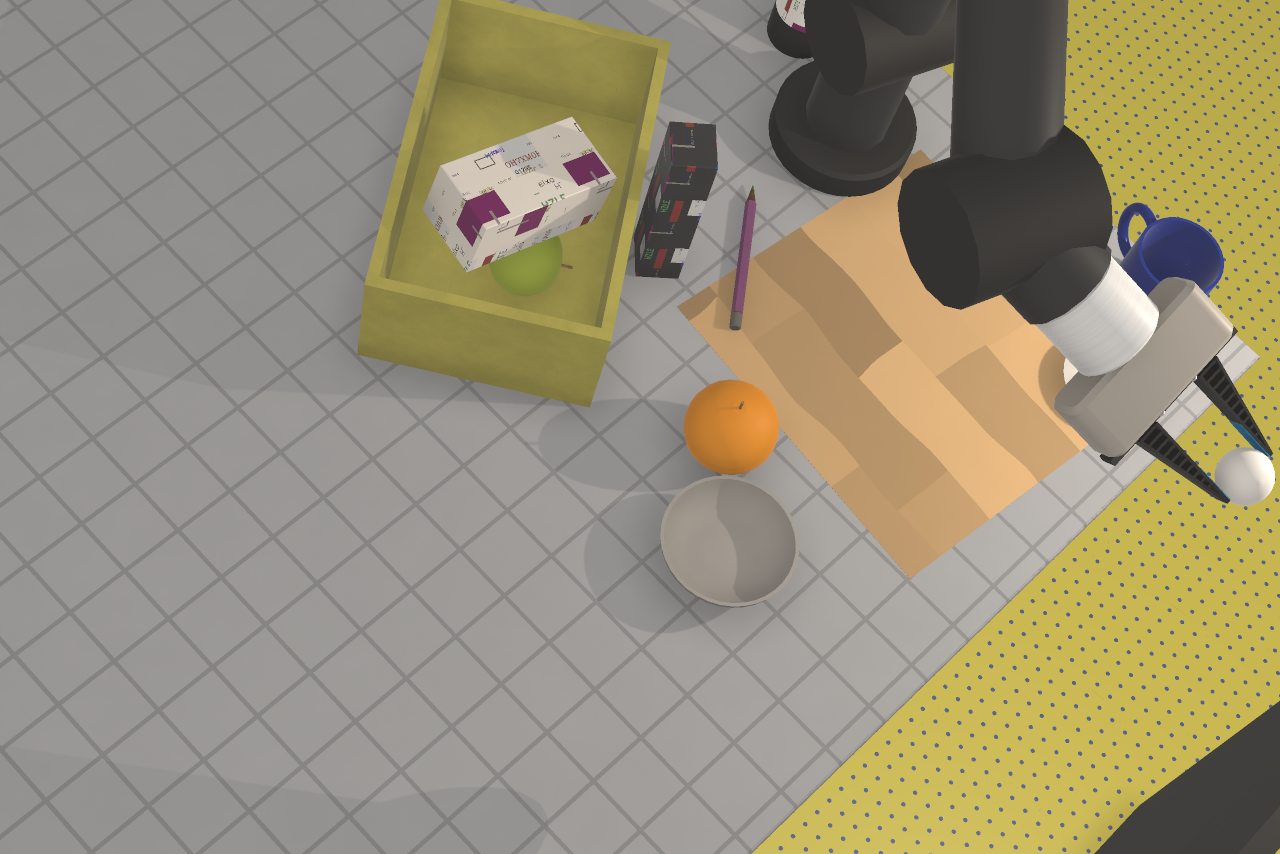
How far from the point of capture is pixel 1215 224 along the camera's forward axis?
3045mm

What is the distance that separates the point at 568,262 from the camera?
1875 millimetres

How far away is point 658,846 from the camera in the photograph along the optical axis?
1.666 m

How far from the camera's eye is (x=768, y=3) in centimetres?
203.6

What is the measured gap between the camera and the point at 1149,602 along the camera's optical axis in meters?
2.768

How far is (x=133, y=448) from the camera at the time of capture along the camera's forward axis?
5.698 ft

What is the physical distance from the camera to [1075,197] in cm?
145.6

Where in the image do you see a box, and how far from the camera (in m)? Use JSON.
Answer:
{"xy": [518, 193], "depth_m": 1.739}

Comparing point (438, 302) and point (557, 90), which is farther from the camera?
point (557, 90)

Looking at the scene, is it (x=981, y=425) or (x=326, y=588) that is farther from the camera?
(x=981, y=425)

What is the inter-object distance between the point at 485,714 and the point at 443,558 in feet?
0.442

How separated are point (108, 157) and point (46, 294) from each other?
0.142 metres

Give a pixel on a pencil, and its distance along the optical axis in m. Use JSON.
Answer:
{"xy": [743, 262], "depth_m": 1.896}

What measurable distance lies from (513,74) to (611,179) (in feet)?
0.637

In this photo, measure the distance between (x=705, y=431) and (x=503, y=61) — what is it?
1.293 ft

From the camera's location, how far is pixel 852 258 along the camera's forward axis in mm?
1928

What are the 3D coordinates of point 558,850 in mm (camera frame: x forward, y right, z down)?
(1651, -62, 324)

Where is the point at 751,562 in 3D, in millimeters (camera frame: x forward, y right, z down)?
(1778, 92, 112)
